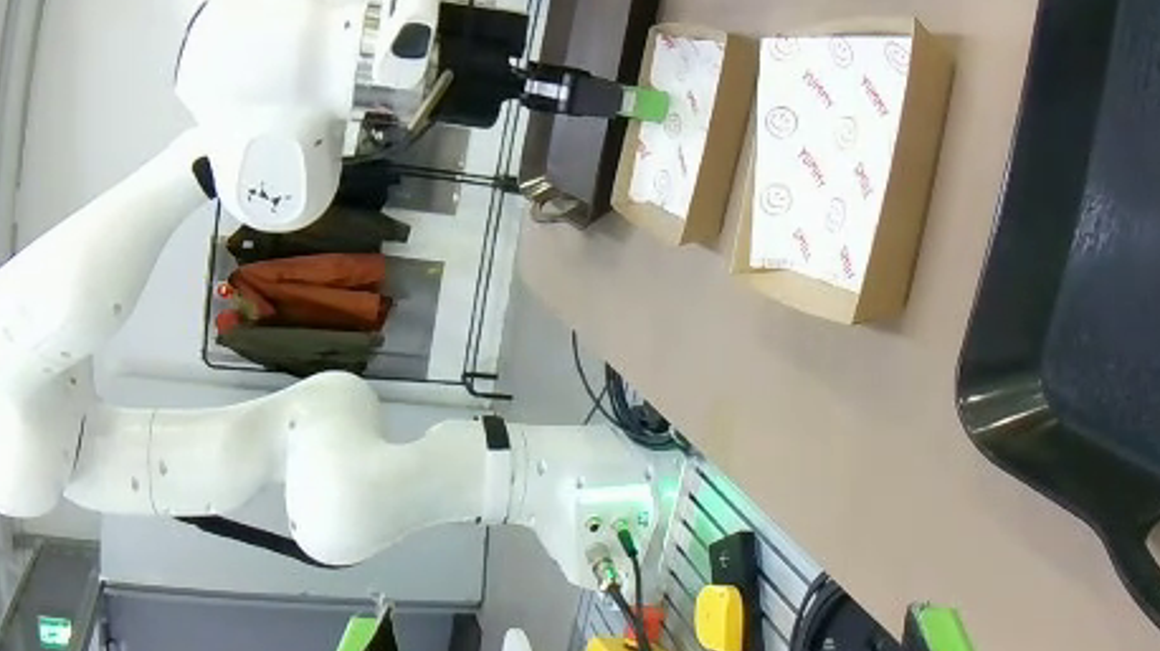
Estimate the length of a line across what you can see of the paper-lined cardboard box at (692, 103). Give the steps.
Actual size ≈ 15.0 cm
Endpoints: (661, 237), (710, 30)
Size in pixels = √((710 - 661)² + (237 - 30)²) = 213 px
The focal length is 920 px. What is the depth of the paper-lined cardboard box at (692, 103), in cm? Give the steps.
Depth = focal length × actual size / size in pixels = 920 × 15.0 / 213 = 64.8 cm
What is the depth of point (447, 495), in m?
0.926
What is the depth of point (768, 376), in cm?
53.8
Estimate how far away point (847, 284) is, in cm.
44.4
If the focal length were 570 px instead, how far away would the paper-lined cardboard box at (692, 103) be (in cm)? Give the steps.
Depth = focal length × actual size / size in pixels = 570 × 15.0 / 213 = 40.1 cm
